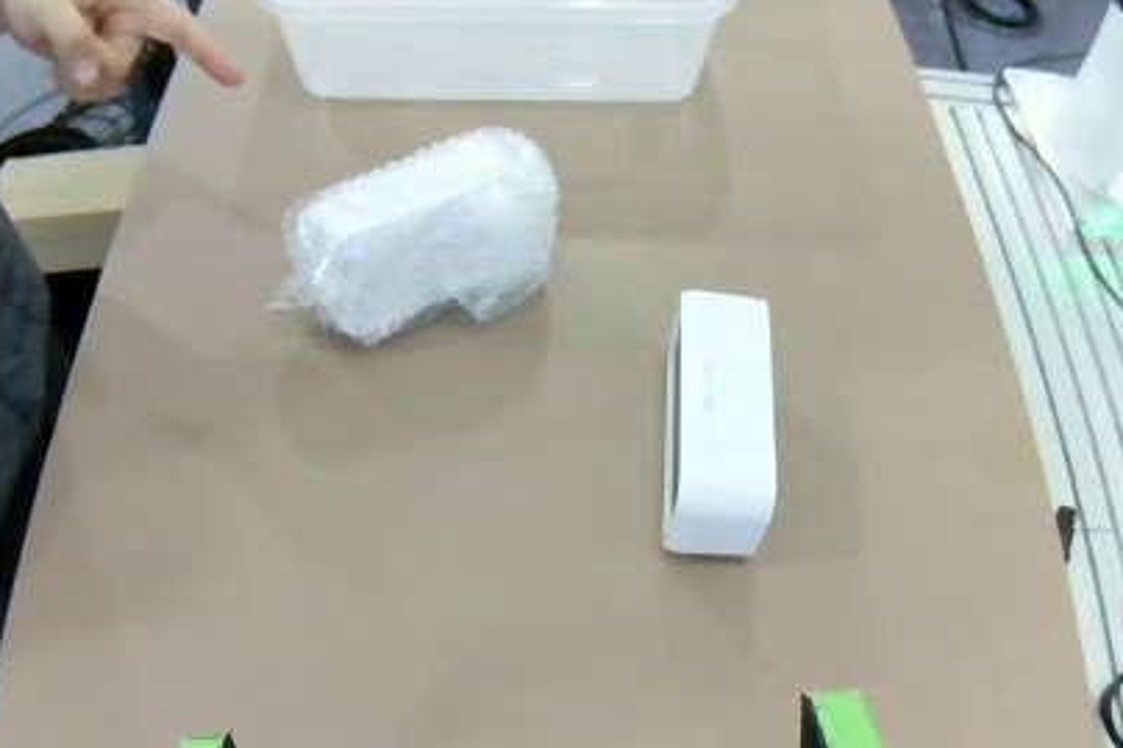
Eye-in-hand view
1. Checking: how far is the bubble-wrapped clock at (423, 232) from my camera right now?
about 549 millimeters
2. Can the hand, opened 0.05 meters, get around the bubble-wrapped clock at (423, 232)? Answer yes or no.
no
